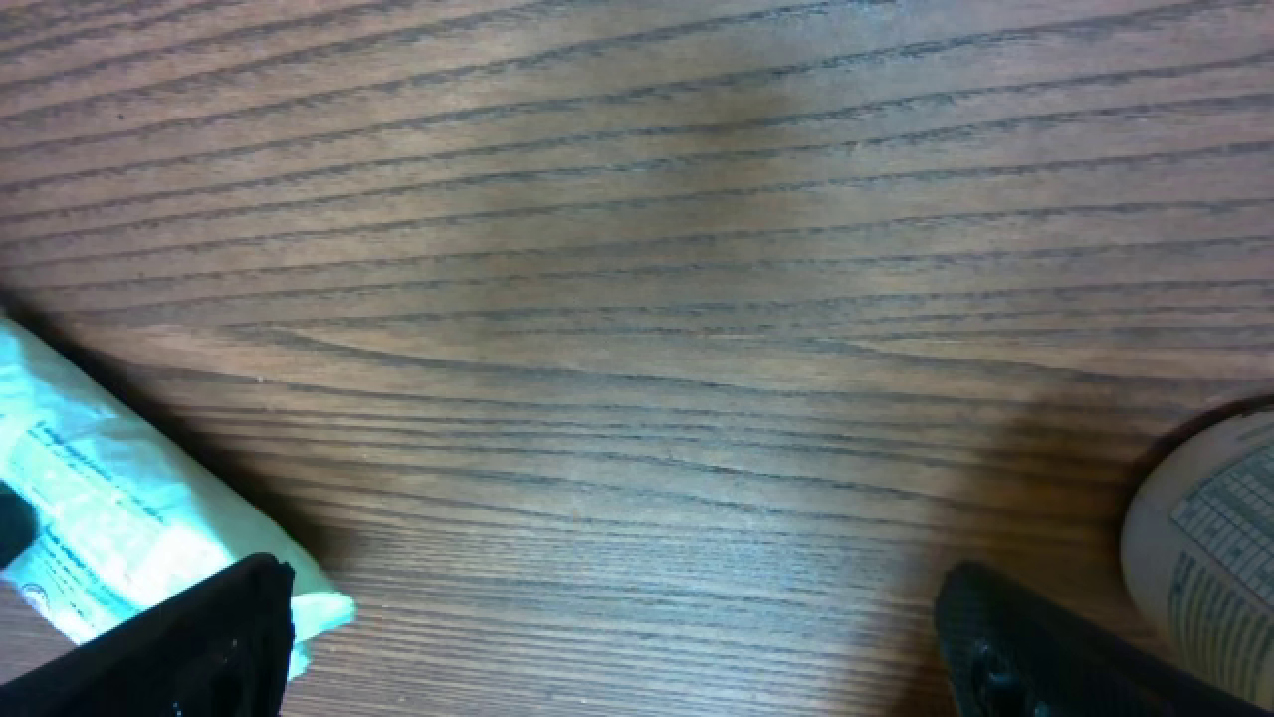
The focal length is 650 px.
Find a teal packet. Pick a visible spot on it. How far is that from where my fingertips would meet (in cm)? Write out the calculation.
Where the fingertips would meet: pixel (630, 593), depth ≈ 9.5 cm
Teal packet: pixel (144, 524), depth ≈ 15.5 cm
Ahead = object depth - fingertip depth = 15.5 - 9.5 = 6.0 cm
Right of the fingertips ≈ -11.8 cm
Down from the fingertips ≈ 0.6 cm
Straight-line distance = sqrt(ahead^2 + right^2 + down^2) = sqrt(6.0^2 + (-11.8)^2 + 0.6^2) = 13.3 cm
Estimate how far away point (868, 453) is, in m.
0.15
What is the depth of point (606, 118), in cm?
13.5
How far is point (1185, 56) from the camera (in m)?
0.12
